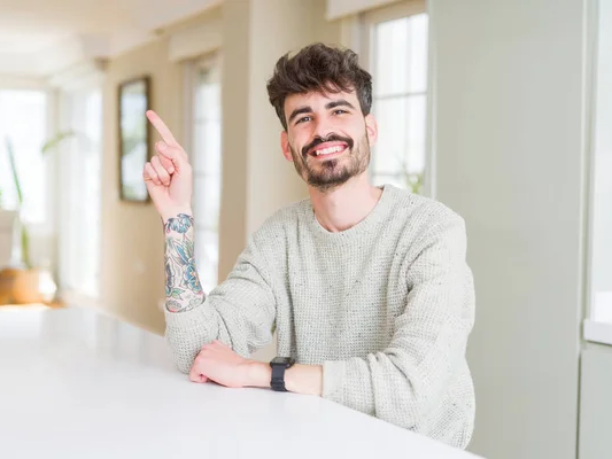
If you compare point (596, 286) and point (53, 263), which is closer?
point (596, 286)

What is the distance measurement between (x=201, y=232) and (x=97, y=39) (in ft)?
8.67

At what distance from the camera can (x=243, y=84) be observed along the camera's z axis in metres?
4.36

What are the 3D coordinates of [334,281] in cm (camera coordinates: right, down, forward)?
(6, 11, 177)

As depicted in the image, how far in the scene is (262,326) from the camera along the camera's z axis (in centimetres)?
179

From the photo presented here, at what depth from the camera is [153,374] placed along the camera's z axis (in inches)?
60.5

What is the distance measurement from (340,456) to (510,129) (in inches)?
69.0

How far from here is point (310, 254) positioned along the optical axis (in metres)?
1.82

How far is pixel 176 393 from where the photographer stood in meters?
1.40

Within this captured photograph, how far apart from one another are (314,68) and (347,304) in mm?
501

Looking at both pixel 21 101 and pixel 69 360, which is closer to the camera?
pixel 69 360

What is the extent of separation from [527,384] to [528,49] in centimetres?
104

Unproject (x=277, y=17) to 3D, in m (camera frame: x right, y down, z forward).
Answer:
(-0.15, -1.12, 4.32)

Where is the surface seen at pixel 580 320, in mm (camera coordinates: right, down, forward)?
(796, 265, 2374)

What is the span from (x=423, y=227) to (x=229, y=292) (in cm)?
44

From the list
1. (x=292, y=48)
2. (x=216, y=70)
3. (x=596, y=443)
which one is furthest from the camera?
(x=216, y=70)

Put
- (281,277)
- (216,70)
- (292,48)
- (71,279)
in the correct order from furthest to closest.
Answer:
(71,279)
(216,70)
(292,48)
(281,277)

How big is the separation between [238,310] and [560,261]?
1130 millimetres

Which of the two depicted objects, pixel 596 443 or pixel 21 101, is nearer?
pixel 596 443

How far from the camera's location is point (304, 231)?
185 cm

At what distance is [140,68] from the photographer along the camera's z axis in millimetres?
6858

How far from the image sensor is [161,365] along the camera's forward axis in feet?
5.33

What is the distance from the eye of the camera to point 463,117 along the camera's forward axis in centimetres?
279
